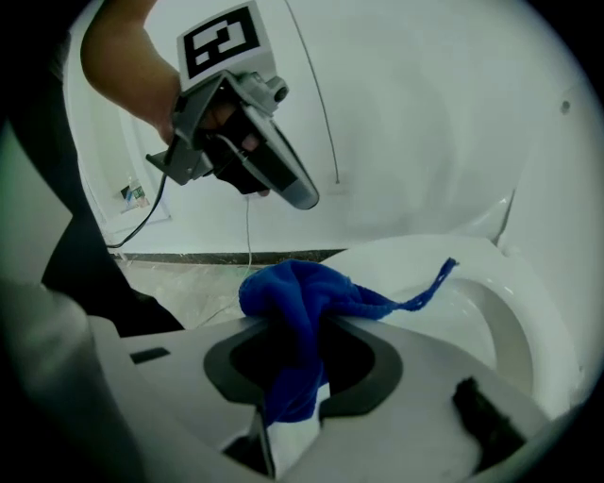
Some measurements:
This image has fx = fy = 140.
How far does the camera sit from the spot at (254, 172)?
The camera is 10.0 centimeters from the spot at (254, 172).
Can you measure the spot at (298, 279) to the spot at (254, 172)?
About 8.9 centimeters.
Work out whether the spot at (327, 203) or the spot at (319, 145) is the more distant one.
Farther: the spot at (327, 203)
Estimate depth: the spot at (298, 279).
It's 10.4 centimeters away.
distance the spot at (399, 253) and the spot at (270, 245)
~63.5 centimeters
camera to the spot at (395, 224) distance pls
Somewhere near 61.7 centimeters.
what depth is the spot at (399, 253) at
Depth: 17.5 centimeters.
